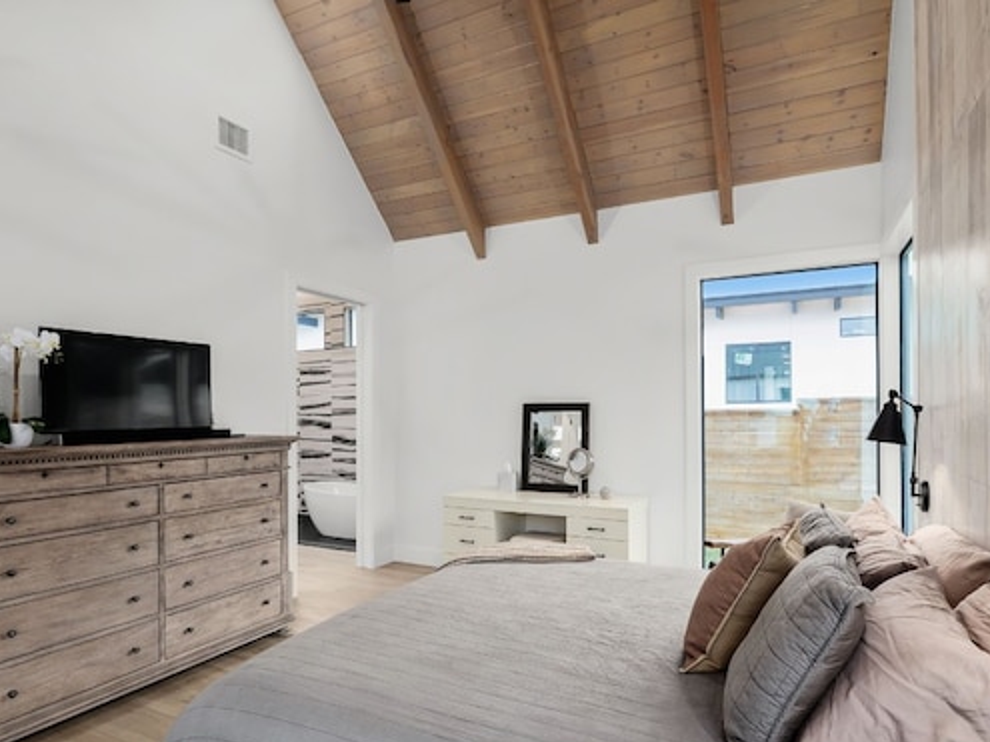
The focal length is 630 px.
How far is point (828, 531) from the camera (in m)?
1.89
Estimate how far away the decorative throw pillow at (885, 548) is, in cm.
184.5
